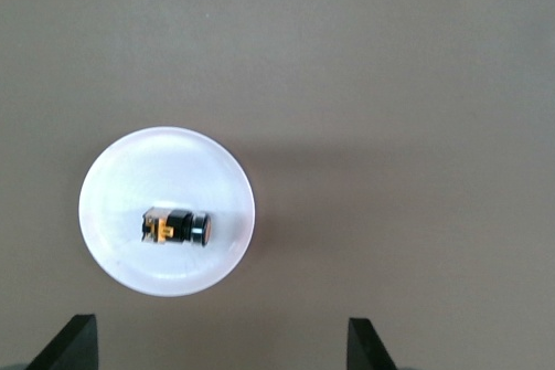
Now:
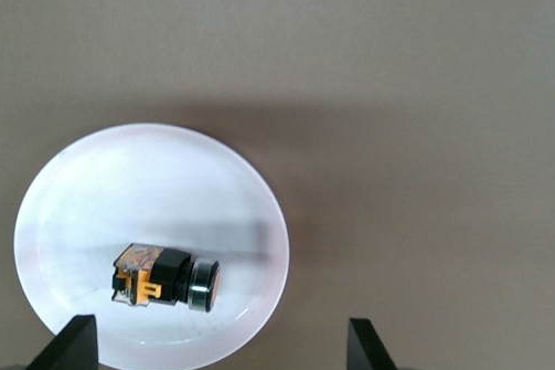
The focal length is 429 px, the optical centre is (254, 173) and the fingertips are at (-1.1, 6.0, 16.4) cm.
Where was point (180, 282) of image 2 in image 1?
[185, 226]
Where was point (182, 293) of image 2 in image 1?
[186, 234]
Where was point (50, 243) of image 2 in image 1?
[99, 209]
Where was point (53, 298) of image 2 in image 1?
[102, 246]
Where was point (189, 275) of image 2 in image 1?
[190, 223]
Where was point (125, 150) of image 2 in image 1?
[148, 145]
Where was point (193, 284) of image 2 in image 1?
[193, 228]
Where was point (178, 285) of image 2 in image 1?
[183, 228]
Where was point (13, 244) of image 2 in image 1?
[79, 209]
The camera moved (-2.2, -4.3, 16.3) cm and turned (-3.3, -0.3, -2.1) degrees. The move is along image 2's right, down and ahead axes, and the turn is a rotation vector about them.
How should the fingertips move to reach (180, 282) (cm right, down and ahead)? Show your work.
Same point in image 1: (185, 226)
Lens distortion: small
Corrected for the turn = (185, 226) rotated by (3.3, 0.3, 2.1) degrees = (186, 199)
Disparity in y = 199 - 282 = -83 px
Pixels from centre = 199 - 173 = 26 px
Depth = (focal length * move down - pixels from centre * move ahead) / disparity = (429 * (-4.3) - 26 * 16.3) / (-83) = (-1844.7 - 423.8) / (-83) = -2268.5 / (-83) = 27.3 cm
Right of the camera = (x - centre x) * depth / focal length = (180 - 254) * 27.3 / 429 = -4.7 cm
Down from the camera = (y - centre y) * depth / focal length = (282 - 173) * 27.3 / 429 = 6.9 cm
From the fingertips = (right, down, depth) - fingertips = (-4.7, 6.9, 27.3) - (-1.1, 6.0, 16.4) = (-3.6, 0.9, 10.9) cm
Between the fingers? no
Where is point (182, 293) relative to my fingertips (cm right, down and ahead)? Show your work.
Same point in image 1: (186, 234)
Lens distortion: small
Corrected for the turn = (186, 234) rotated by (3.3, 0.3, 2.1) degrees = (187, 206)
Disparity in y = 206 - 293 = -87 px
Pixels from centre = 206 - 173 = 33 px
Depth = (focal length * move down - pixels from centre * move ahead) / disparity = (429 * (-4.3) - 33 * 16.3) / (-87) = (-1844.7 - 537.9) / (-87) = -2382.6 / (-87) = 27.4 cm
Right of the camera = (x - centre x) * depth / focal length = (182 - 254) * 27.4 / 429 = -4.6 cm
Down from the camera = (y - centre y) * depth / focal length = (293 - 173) * 27.4 / 429 = 7.7 cm
From the fingertips = (right, down, depth) - fingertips = (-4.6, 7.7, 27.4) - (-1.1, 6.0, 16.4) = (-3.5, 1.7, 11.0) cm
Between the fingers? no
